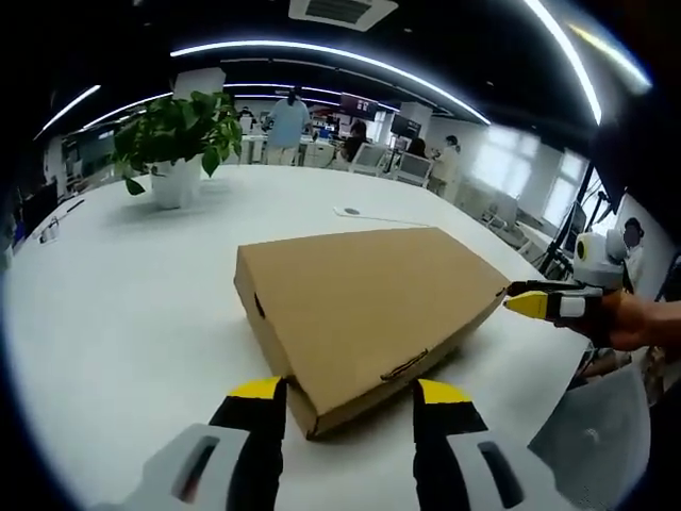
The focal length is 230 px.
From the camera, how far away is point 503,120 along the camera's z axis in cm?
305.4

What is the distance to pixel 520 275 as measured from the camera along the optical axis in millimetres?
543

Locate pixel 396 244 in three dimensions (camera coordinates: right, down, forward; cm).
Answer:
(4.7, -3.4, 22.7)

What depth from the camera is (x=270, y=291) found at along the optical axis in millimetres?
136

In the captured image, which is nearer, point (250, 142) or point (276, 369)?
point (276, 369)

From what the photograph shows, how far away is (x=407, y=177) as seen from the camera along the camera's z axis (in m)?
3.01

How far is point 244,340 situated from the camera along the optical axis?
0.686 feet

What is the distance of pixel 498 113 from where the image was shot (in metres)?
2.95

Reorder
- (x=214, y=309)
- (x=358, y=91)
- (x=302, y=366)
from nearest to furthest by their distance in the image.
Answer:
(x=302, y=366), (x=214, y=309), (x=358, y=91)

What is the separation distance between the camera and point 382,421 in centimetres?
17.3

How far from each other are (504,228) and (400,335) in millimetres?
3005

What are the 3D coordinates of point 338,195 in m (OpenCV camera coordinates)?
(-0.038, -0.256, 0.670)

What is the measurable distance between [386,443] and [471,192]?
4.68m

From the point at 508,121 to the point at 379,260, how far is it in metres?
5.43

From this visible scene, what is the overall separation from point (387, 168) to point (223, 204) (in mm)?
3222

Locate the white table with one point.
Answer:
(128,319)

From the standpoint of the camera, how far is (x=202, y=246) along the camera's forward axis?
316 millimetres

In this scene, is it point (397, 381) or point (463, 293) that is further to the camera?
point (463, 293)
